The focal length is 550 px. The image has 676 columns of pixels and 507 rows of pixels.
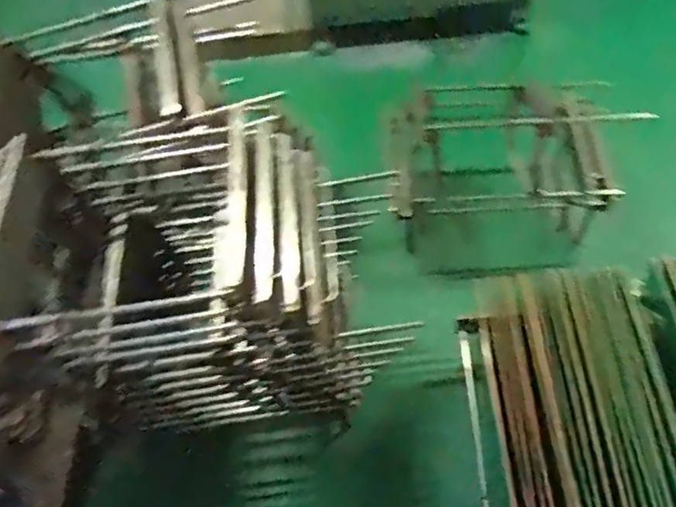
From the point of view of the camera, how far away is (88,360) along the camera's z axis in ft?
3.701

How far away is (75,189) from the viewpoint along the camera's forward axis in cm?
137.3

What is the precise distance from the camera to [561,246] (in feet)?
5.853

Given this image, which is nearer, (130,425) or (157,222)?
(130,425)

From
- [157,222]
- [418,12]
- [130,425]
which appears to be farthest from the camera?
[418,12]

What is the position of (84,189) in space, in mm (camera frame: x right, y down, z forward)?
(-549, -130, 1383)

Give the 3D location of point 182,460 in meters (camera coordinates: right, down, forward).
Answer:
(-0.387, 0.529, 1.431)

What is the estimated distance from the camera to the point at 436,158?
1751 millimetres

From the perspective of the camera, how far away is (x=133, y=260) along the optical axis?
1544 millimetres

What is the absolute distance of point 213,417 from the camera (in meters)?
1.401

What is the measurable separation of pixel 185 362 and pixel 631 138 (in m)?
1.726

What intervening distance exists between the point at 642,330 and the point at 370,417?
2.886 feet

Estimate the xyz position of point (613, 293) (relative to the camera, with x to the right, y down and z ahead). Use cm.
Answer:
(61.5, 8.6, 116.0)

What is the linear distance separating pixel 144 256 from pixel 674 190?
1.824 m

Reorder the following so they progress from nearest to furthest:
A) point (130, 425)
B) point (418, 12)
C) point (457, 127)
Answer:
1. point (130, 425)
2. point (457, 127)
3. point (418, 12)

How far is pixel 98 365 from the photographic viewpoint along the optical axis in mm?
1141

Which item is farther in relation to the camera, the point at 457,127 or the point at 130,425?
the point at 457,127

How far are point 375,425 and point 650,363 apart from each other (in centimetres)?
87.2

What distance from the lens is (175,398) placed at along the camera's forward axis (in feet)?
4.271

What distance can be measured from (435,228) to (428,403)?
541 mm

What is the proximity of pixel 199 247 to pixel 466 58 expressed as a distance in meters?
1.284

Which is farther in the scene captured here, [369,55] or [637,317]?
[369,55]

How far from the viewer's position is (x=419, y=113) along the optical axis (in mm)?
1709
